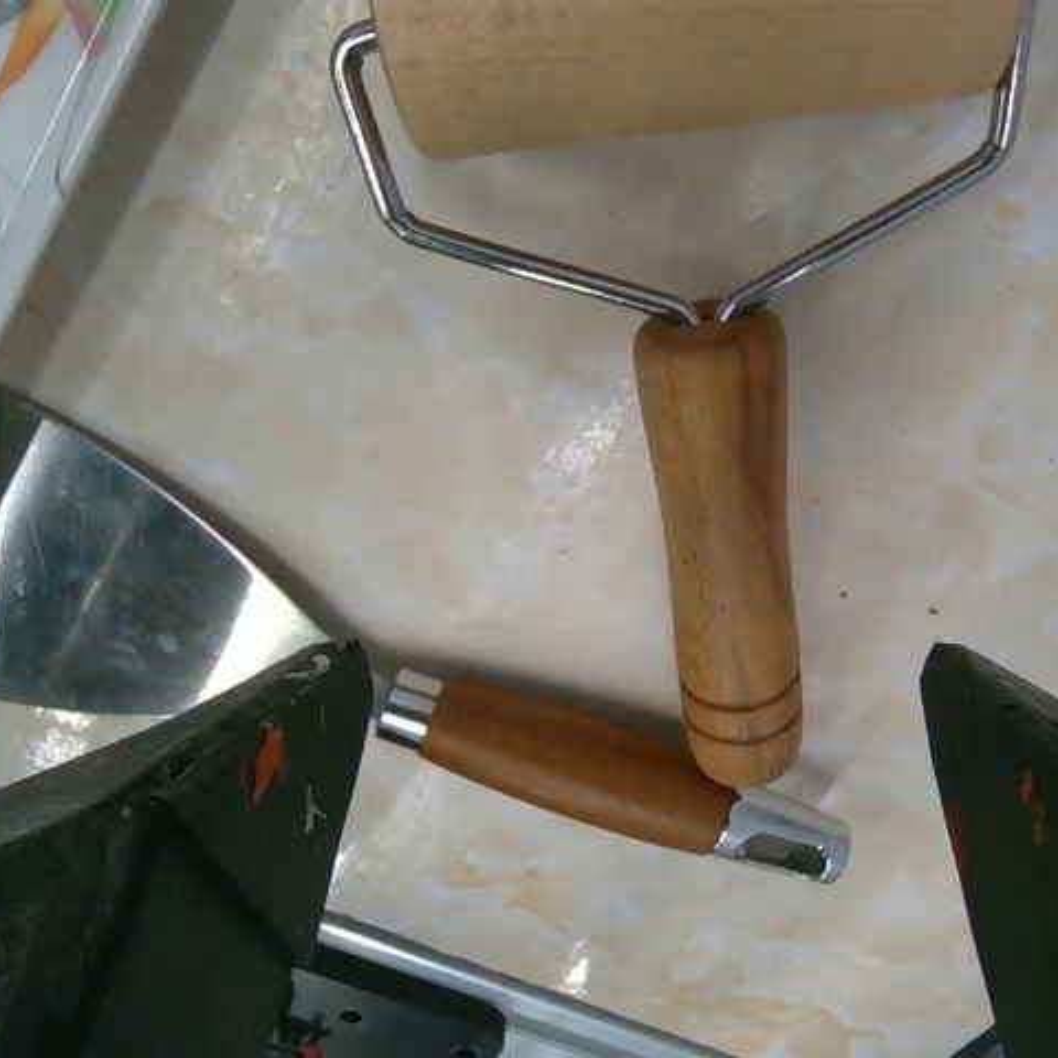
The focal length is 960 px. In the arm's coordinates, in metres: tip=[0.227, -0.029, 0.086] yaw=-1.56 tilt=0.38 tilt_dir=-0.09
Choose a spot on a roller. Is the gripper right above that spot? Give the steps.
Roller: at (724, 530)
Going straight down, the gripper lands at: (628, 466)
Offset right in the image ≈ 0.018 m
Offset up in the image ≈ -0.002 m
Image right, in the arm's axes = (cos(yaw), sin(yaw)) = (cos(-1.56), sin(-1.56)) = (0.011, -1.000)
Image up, in the arm's axes = (-sin(yaw), cos(yaw)) = (1.000, 0.011)
Move = offset right · image right + offset up · image up = 0.018 · (0.011, -1.000) + (-0.002) · (1.000, 0.011) = (-0.002, -0.018) m
Goal = tip + move = (0.227, -0.029) + (-0.002, -0.018) = (0.225, -0.047) m
Distance to move = √((-0.002)² + (-0.018)²) = 0.018 m
Lined up (within 0.02 m)? 0.018 < 0.02, so yes
